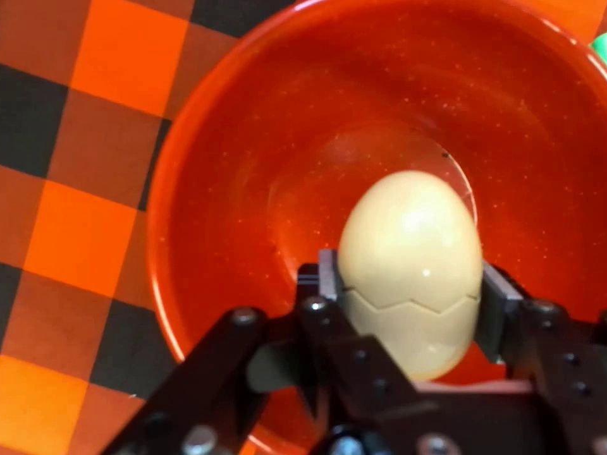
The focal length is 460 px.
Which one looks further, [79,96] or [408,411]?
[79,96]

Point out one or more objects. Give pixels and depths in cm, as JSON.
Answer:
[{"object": "egg", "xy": [411, 239], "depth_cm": 12.9}, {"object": "red bowl", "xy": [568, 177], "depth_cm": 16.1}]

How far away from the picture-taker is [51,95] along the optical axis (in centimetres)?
19.2

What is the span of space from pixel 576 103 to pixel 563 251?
54 millimetres

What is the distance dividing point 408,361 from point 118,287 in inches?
5.08

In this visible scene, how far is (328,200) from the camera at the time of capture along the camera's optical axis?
19.2 cm

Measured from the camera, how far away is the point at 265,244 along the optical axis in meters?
0.193

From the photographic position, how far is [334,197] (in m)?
0.192

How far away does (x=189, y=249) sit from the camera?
15.5cm

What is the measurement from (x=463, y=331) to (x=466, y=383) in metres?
0.054

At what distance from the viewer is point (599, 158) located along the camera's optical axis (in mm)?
147

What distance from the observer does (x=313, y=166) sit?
191mm

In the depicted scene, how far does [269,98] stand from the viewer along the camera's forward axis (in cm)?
15.9

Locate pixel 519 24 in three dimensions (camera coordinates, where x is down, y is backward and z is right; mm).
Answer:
(-60, -136, 64)

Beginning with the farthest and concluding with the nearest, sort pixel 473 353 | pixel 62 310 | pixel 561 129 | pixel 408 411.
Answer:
pixel 62 310, pixel 473 353, pixel 561 129, pixel 408 411

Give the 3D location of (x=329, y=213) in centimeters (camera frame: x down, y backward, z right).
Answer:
(-0.6, -19.3, 1.1)

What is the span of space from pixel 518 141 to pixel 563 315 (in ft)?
0.246

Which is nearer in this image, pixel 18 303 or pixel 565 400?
pixel 565 400
